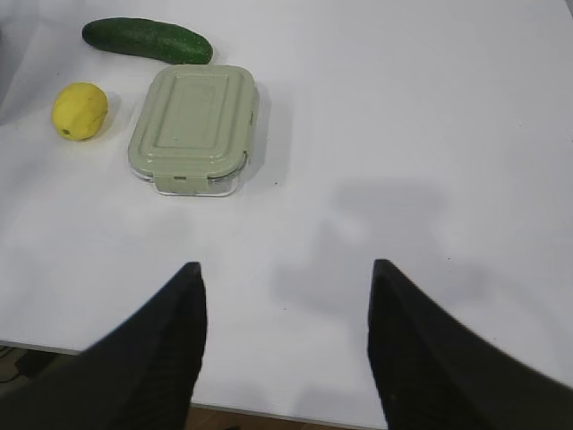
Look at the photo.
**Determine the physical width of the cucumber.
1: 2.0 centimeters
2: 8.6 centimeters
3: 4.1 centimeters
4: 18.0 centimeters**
3: 4.1 centimeters

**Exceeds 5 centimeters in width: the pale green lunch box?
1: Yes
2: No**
1: Yes

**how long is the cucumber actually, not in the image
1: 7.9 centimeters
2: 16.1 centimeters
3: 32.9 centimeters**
2: 16.1 centimeters

